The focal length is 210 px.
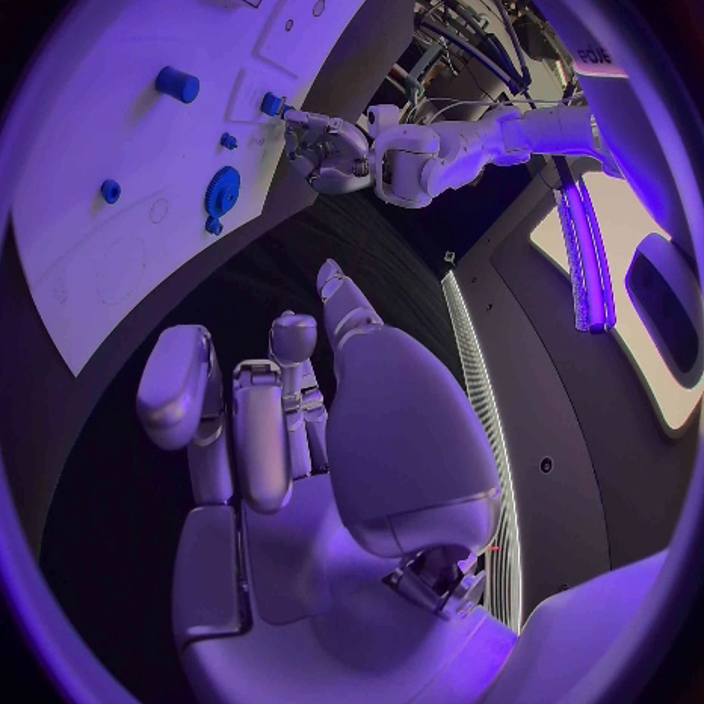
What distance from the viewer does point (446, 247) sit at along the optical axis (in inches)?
99.32

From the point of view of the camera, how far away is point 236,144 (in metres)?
0.16

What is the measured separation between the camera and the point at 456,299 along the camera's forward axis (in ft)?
7.58

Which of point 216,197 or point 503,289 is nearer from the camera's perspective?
point 216,197

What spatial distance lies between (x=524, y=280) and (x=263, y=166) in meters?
2.21

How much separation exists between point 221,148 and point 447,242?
9.646 ft

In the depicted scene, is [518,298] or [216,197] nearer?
[216,197]

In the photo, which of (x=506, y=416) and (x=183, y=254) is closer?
(x=183, y=254)

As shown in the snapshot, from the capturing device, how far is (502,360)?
1.44 meters

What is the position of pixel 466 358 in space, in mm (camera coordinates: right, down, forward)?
(1110, 52, 1811)

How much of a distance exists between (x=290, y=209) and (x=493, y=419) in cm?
163.8

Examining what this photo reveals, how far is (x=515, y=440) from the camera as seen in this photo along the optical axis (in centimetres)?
107.4

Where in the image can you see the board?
[95,216]

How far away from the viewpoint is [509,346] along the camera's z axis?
1425mm

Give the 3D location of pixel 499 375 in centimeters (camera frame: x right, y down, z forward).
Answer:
(120.1, 15.1, 141.4)

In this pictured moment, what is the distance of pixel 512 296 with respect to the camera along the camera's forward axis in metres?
1.58

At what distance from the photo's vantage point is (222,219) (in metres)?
0.26

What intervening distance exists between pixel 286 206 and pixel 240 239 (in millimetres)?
189
